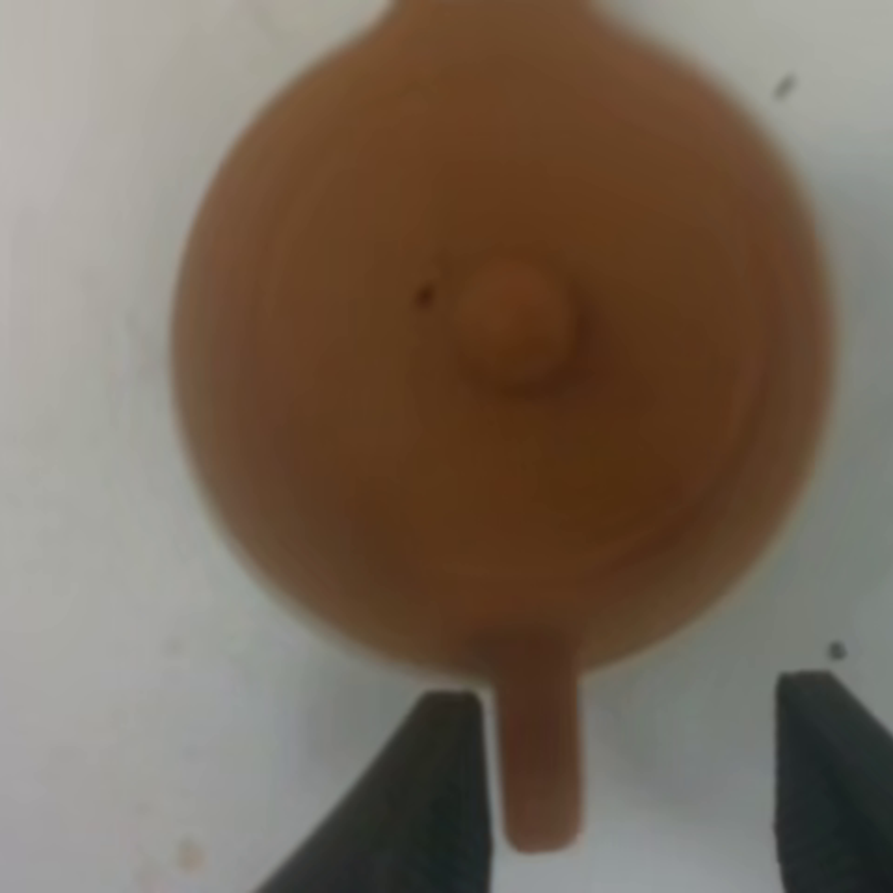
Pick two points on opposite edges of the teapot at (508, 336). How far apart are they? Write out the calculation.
Real span ≈ 11.4 cm
Opposite edges: (320, 620), (686, 68)
Span in the image = √((686 − 320)² + (620 − 68)²) = 662 px
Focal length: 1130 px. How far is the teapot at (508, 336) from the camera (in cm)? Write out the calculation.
Distance = focal length × real span ÷ span in the image = 1130 × 11.4 ÷ 662 = 19.5 cm
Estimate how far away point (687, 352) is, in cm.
19.2
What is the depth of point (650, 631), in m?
0.196
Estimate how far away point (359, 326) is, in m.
0.182
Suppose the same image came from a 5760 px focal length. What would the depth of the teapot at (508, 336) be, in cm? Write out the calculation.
Distance = focal length × real span ÷ span in the image = 5760 × 11.4 ÷ 662 = 99.2 cm
